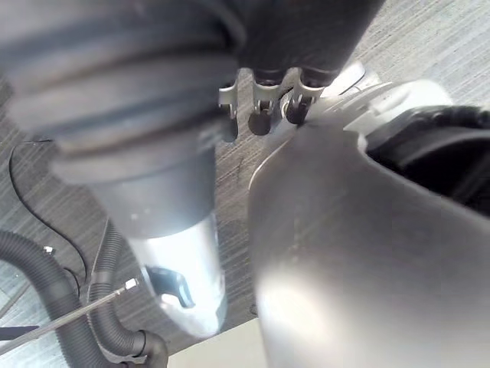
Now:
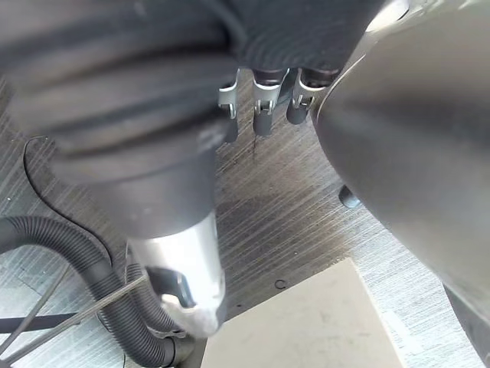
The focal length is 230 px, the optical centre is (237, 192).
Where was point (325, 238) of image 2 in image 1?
hidden
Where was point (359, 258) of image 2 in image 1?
hidden
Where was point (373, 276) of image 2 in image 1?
hidden
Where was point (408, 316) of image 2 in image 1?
hidden
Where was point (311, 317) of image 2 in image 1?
hidden
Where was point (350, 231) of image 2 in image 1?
hidden
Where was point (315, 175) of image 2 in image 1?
hidden
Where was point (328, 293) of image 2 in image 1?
hidden
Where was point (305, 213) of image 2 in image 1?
hidden
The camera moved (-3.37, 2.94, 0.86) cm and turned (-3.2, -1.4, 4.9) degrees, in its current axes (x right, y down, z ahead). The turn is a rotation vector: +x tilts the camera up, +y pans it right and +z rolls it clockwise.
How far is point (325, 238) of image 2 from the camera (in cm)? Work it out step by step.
Same point in image 1: hidden, so can't triangulate
Estimated depth ~ 72.3 cm
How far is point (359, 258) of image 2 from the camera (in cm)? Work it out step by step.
Same point in image 1: hidden, so can't triangulate
Estimated depth ~ 73.6 cm
